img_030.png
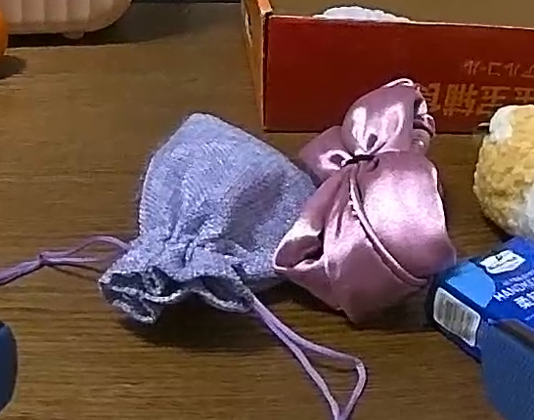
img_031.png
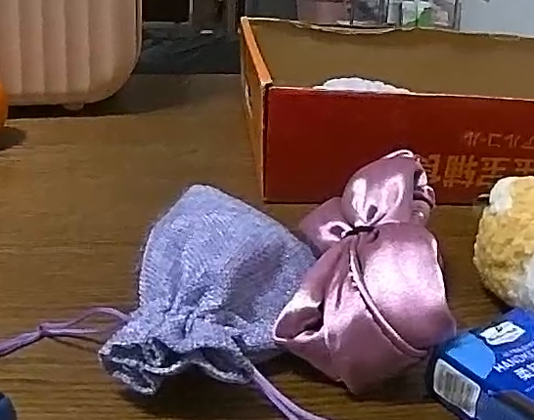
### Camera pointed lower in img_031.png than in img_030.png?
No

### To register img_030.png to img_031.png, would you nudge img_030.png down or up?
Down

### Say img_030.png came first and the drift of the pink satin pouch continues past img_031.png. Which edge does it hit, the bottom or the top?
The bottom

